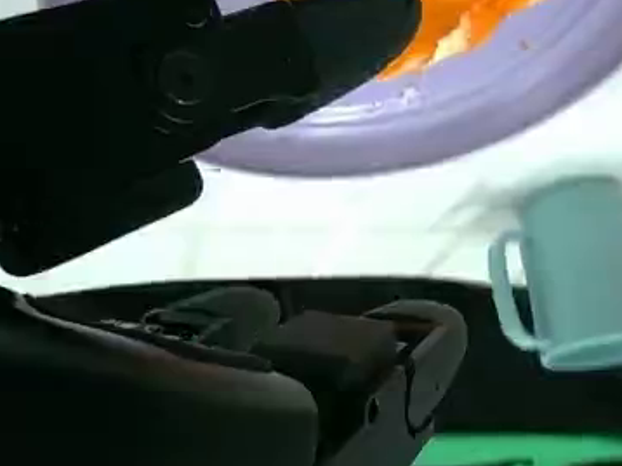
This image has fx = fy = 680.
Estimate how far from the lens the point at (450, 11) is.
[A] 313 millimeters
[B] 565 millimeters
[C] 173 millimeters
[C]

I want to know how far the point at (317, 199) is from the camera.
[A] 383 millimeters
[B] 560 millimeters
[A]

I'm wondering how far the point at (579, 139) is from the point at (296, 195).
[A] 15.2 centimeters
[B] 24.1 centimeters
[A]

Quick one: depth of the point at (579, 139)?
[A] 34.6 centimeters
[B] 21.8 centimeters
[A]

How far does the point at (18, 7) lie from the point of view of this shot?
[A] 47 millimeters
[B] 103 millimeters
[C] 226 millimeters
[C]

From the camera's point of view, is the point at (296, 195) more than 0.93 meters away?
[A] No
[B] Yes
[A]

